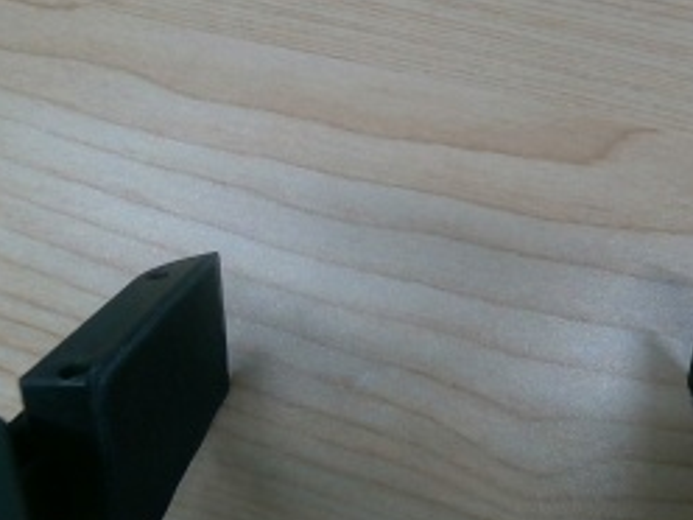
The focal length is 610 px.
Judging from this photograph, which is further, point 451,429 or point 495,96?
point 495,96

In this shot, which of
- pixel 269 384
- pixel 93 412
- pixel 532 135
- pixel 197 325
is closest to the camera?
pixel 93 412

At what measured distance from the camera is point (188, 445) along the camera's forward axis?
79mm

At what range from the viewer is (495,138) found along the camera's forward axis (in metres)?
0.124

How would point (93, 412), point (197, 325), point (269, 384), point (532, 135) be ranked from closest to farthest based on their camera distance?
point (93, 412), point (197, 325), point (269, 384), point (532, 135)

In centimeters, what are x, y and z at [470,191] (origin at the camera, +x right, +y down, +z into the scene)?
(2.5, -1.3, 11.8)

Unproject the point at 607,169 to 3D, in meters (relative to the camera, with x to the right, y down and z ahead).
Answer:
(0.053, -0.018, 0.118)

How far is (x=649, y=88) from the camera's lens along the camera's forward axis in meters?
0.127

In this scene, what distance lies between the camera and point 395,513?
0.301 feet

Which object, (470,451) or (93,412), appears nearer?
(93,412)

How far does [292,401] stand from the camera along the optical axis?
10.1 cm

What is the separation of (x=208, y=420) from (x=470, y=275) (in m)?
0.052

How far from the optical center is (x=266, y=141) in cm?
12.8

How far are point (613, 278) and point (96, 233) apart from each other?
9.7 centimetres

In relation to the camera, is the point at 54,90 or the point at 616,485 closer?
the point at 616,485

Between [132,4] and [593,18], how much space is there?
0.111m

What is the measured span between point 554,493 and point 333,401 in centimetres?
3.8

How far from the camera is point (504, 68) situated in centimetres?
13.3

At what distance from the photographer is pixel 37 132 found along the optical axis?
13.4 cm

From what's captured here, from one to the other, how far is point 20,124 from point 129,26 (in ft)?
0.112

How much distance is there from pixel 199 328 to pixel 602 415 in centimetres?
6.4

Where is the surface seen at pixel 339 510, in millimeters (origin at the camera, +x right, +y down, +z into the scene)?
(-1, 38, 93)

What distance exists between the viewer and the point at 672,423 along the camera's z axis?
0.307 ft
